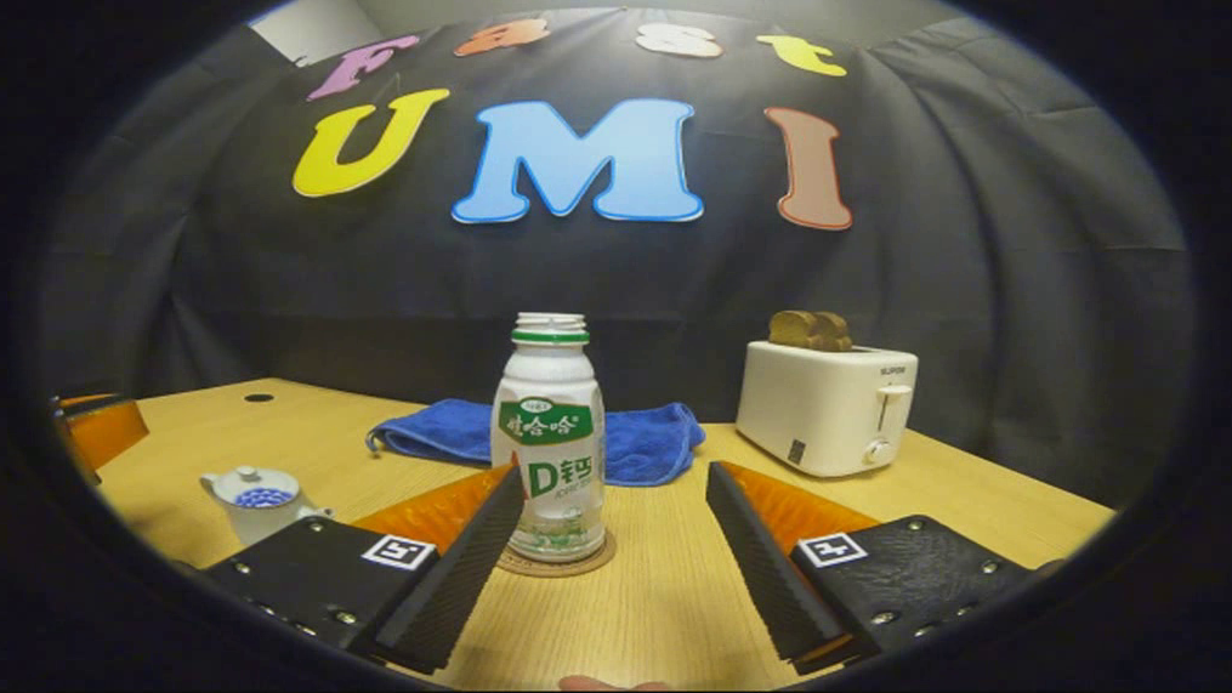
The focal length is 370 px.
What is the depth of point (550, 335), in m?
0.184
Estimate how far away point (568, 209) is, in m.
0.489
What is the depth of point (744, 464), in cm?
36.0
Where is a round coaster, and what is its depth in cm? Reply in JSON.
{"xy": [517, 564], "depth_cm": 18.8}
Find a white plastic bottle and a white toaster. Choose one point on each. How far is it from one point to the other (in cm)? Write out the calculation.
White plastic bottle: pixel (549, 415), depth ≈ 17.7 cm
White toaster: pixel (824, 401), depth ≈ 30.0 cm
Difference in the image plane ≈ 25.0 cm
Depth difference = 30.0 - 17.7 = 12.3 cm
Distance = √(difference in the image plane² + depth difference²) = √(25.0² + 12.3²) = 27.9 cm
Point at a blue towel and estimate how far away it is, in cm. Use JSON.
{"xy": [441, 433], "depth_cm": 36.2}
